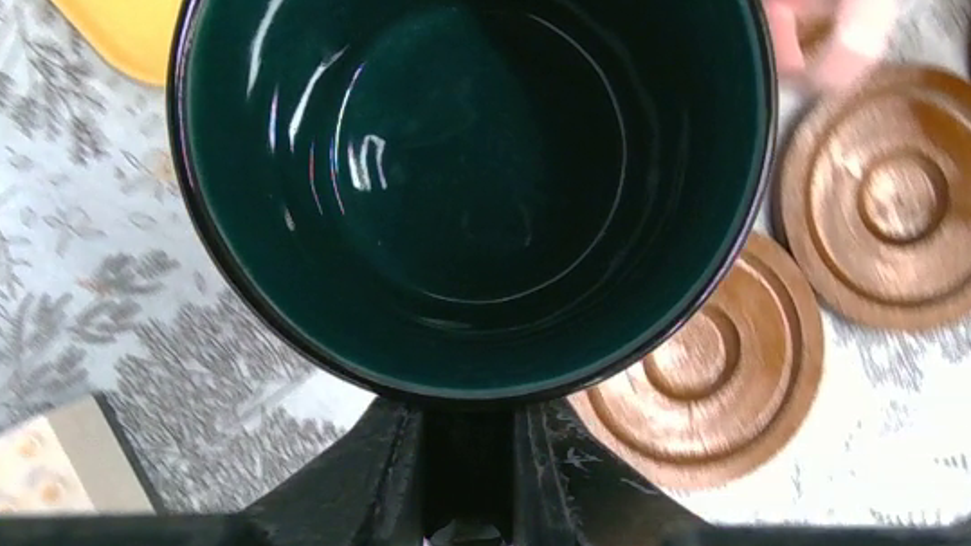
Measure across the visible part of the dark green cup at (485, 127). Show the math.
Actual size ≈ 8.6 cm
Edges: (170, 127), (773, 127)
Size in pixels = 773 - 170 = 603 px
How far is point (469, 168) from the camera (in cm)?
14.9
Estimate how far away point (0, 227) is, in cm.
29.0
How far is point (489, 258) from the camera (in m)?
0.152
